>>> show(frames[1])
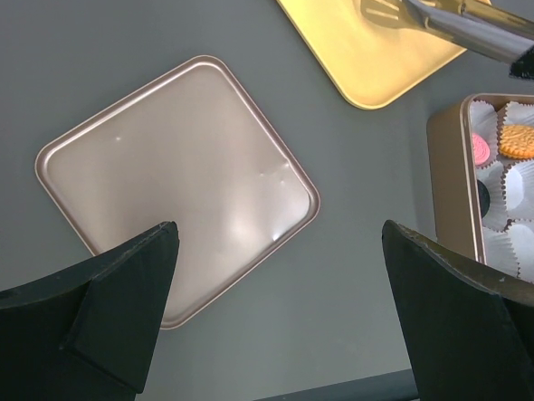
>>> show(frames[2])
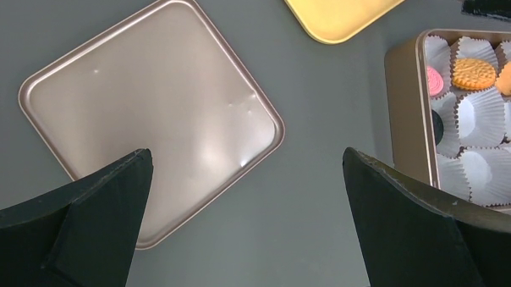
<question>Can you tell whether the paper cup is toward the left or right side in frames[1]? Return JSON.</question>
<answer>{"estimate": "right"}</answer>
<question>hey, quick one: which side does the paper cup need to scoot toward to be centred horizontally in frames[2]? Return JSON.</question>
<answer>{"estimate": "left"}</answer>
